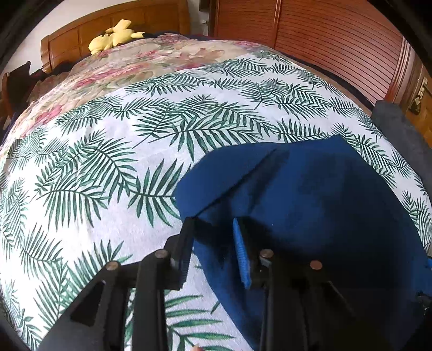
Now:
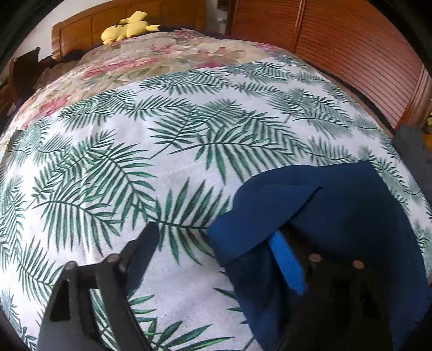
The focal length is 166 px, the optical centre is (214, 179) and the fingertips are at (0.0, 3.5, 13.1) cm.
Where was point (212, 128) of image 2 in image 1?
[185, 119]
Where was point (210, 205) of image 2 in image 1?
[180, 177]
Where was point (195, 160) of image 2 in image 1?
[169, 145]
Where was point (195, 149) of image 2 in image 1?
[170, 137]
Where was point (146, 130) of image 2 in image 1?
[130, 126]
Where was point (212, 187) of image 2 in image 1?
[182, 163]
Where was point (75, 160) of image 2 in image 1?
[72, 157]
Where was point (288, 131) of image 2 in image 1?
[256, 115]
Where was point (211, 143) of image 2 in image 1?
[184, 131]
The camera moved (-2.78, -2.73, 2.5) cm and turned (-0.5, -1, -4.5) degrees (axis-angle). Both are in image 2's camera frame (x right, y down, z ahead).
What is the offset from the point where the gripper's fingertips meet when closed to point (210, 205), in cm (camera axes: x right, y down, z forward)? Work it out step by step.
In image 1: (180, 177)
Lens distortion: small
Without the rotation = (180, 177) rotated by (0.5, 1, 4.5) degrees = (183, 173)
Parallax in y = 173 - 205 = -32 px
Pixels from centre = 173 - 179 = -6 px
Depth = (focal length * move down - pixels from centre * move ahead) / parallax = (166 * (-2.73) - (-6) * 2.5) / (-32) = (-453.18 - (-15)) / (-32) = -438.18 / (-32) = 13.7 cm
Right of the camera = (x - centre x) * depth / focal length = (210 - 214) * 13.7 / 166 = -0.3 cm
Down from the camera = (y - centre y) * depth / focal length = (205 - 179) * 13.7 / 166 = 2.1 cm
From the fingertips = (right, down, depth) - fingertips = (-0.3, 2.1, 13.7) - (0.0, 3.5, 13.1) = (-0.3, -1.4, 0.6) cm
Would closing now pinch that exact spot? maybe
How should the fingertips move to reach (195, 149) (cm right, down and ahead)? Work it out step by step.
In image 1: (170, 137)
Lens distortion: too large to triangulate
Depth by eye ≈ 17.8 cm
Right of the camera = (x - centre x) * depth / focal length = (195 - 214) * 17.8 / 166 = -2.0 cm
Down from the camera = (y - centre y) * depth / focal length = (149 - 179) * 17.8 / 166 = -3.2 cm
From the fingertips = (right, down, depth) - fingertips = (-2.0, -3.2, 17.8) - (0.0, 3.5, 13.1) = (-2.0, -6.7, 4.7) cm
Would closing now pinch that exact spot? no
